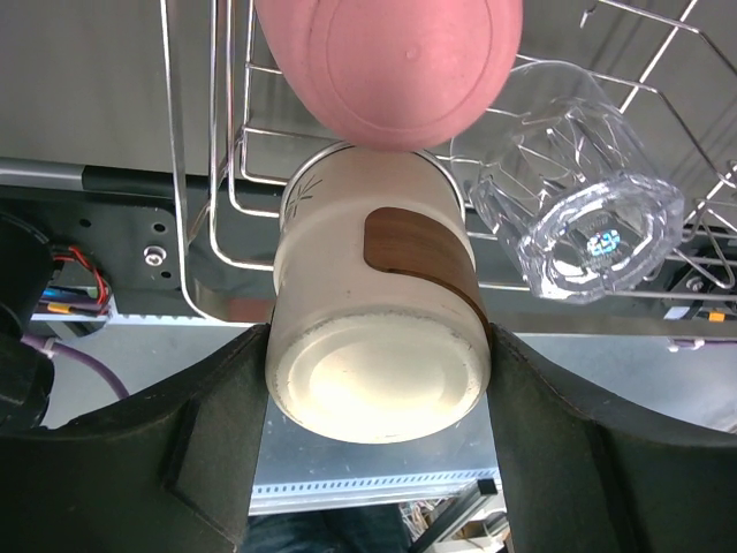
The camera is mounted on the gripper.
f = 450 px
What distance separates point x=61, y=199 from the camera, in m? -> roughly 0.249 m
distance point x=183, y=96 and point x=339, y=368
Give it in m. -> roughly 0.178 m
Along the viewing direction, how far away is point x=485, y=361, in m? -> roughly 0.123 m
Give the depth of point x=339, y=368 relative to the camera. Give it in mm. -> roughly 121 mm
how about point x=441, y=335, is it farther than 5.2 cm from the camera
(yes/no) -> yes
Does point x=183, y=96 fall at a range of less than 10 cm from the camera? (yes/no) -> no
